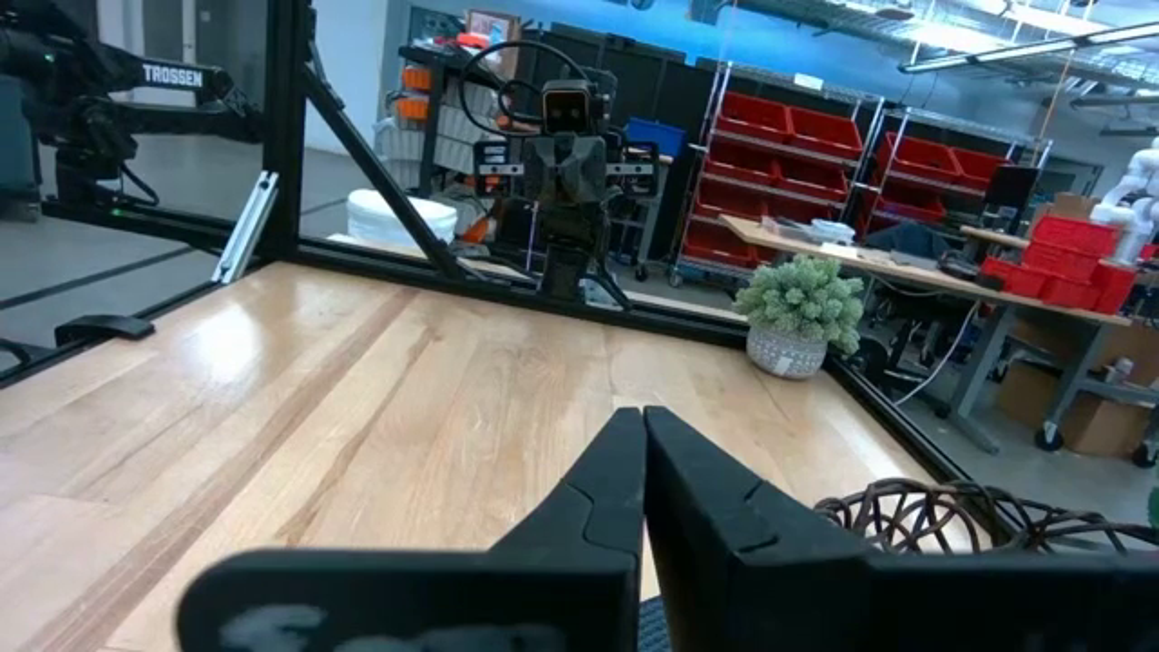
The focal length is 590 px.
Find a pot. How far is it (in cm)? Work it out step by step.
Location: (790, 355)
Opposite edges: (747, 346), (821, 364)
Span in the image = sqrt((821 - 747)**2 + (364 - 346)**2) = 76 px
True span ~ 8.6 cm
Distance from the camera = focal length * true span / span in the image = 590 * 8.6 / 76 = 66.8 cm
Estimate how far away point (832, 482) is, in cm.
48.7
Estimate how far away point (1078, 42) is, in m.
3.80
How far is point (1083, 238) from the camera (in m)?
2.43
